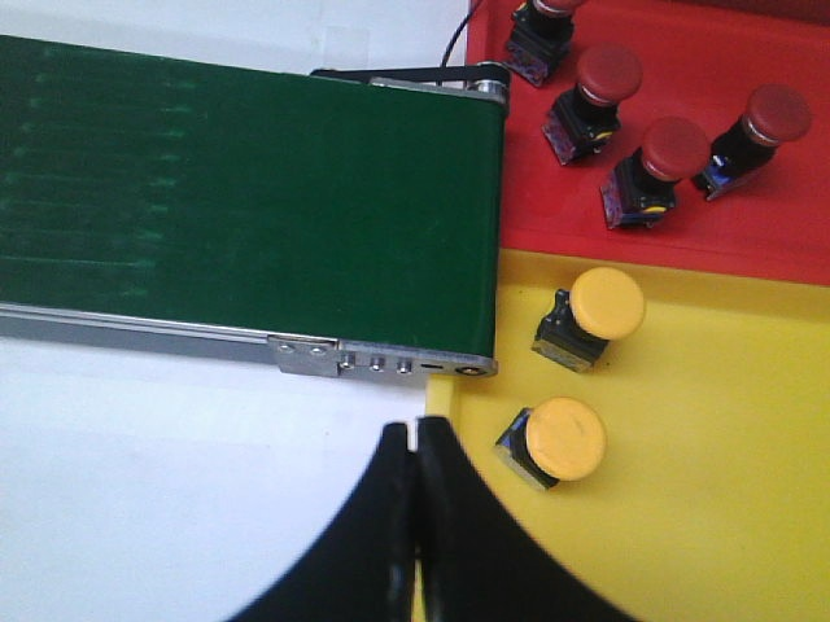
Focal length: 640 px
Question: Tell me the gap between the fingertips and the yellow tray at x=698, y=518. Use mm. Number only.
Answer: 305

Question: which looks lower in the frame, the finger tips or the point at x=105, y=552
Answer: The point at x=105, y=552

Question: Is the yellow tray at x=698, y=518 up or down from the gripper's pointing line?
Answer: down

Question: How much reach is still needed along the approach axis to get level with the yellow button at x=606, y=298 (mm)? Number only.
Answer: 202

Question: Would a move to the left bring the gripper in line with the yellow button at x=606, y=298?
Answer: No

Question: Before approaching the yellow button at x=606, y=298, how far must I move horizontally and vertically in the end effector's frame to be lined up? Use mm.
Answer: right: 93, then down: 43

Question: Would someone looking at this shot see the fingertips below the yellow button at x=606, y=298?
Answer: Yes

